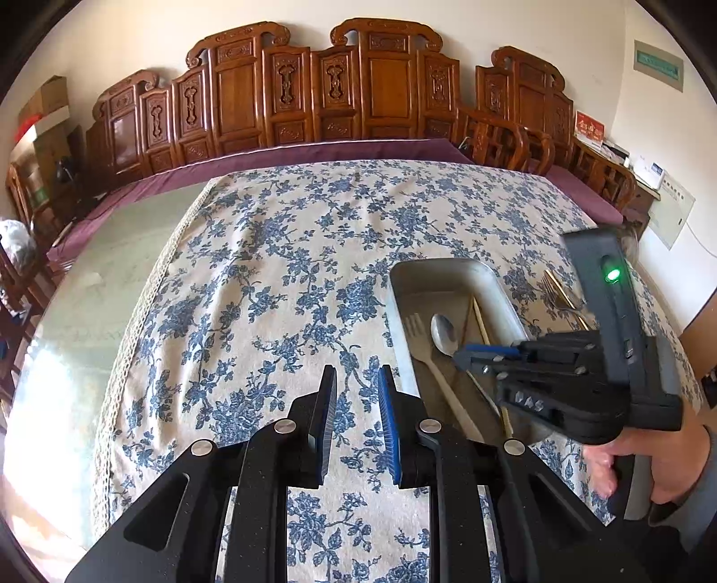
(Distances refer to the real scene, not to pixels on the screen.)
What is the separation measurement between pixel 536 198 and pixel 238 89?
1.283m

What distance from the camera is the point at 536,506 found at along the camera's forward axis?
0.043 metres

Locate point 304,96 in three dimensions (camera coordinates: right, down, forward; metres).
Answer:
(-0.239, -0.940, 0.964)

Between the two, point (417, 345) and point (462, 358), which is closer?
point (462, 358)

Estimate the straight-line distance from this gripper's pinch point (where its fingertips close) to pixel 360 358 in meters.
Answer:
0.145

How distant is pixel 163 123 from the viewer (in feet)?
2.954

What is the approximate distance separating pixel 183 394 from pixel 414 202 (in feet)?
1.556

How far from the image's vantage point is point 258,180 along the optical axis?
552 millimetres

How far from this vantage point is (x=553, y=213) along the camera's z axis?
508 mm

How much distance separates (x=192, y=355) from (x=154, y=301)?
138mm

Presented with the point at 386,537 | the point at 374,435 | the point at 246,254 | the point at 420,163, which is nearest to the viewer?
the point at 386,537

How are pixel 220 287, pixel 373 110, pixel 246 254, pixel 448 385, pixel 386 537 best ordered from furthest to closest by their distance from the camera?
pixel 373 110 → pixel 246 254 → pixel 220 287 → pixel 448 385 → pixel 386 537

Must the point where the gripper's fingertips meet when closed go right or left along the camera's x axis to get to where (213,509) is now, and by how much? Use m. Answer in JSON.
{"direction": "left", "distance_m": 0.039}

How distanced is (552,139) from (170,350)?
1.173 m

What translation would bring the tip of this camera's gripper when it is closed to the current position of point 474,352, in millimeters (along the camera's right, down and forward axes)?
(92, 3, 71)

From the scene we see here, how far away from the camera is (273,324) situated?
30.1 centimetres

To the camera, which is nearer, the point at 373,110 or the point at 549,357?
the point at 549,357

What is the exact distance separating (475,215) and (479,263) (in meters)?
0.222

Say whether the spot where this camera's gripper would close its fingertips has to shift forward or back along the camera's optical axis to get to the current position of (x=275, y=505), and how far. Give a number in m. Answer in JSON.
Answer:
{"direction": "back", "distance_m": 0.080}

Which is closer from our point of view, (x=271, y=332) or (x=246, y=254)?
(x=271, y=332)

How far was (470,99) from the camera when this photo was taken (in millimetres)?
1021

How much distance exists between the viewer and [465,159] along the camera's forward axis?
962mm

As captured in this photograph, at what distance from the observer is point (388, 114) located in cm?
104.8

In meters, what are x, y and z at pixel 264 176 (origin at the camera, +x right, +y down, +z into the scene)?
(-0.218, -0.298, 0.565)

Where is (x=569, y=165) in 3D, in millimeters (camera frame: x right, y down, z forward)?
(1287, -849, 1145)

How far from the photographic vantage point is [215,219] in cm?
45.2

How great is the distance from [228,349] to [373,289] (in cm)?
18.4
